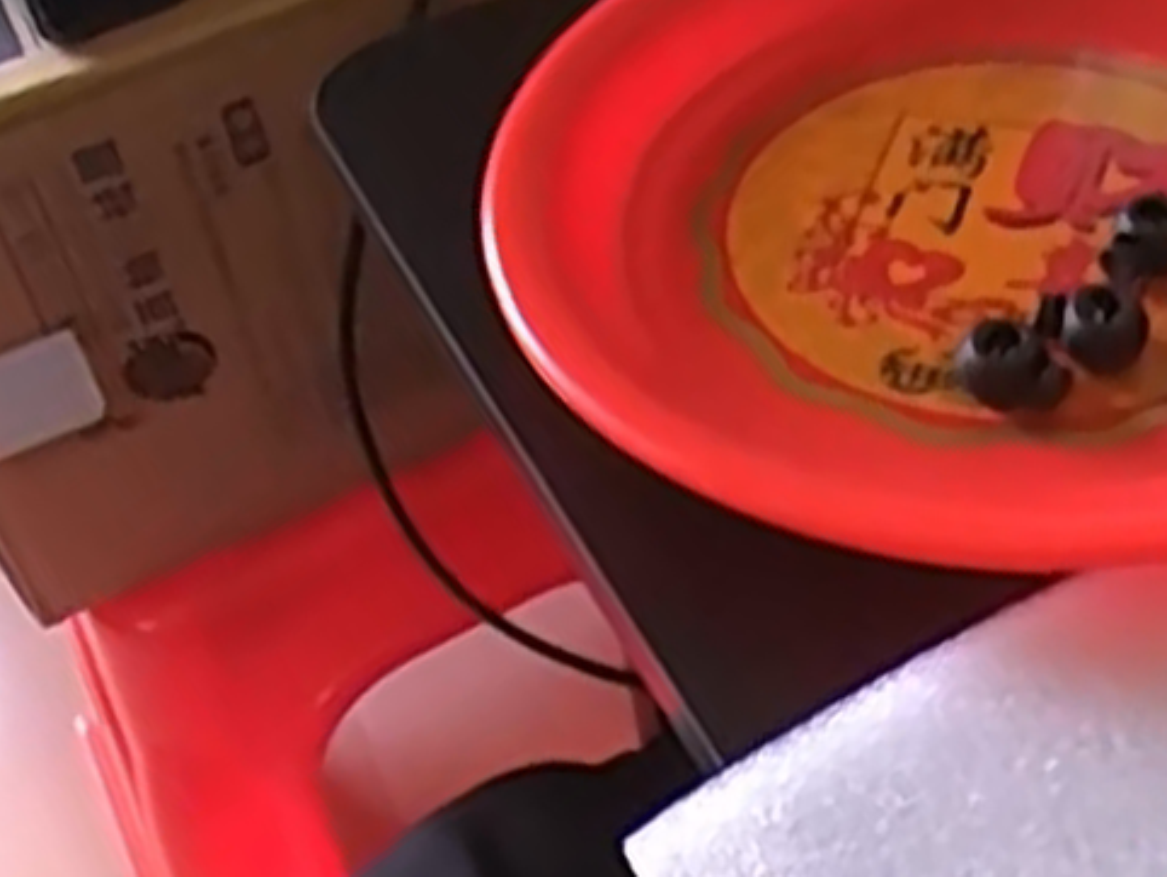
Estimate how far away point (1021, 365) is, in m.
0.350
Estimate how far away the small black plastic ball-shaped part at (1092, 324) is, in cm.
36.2
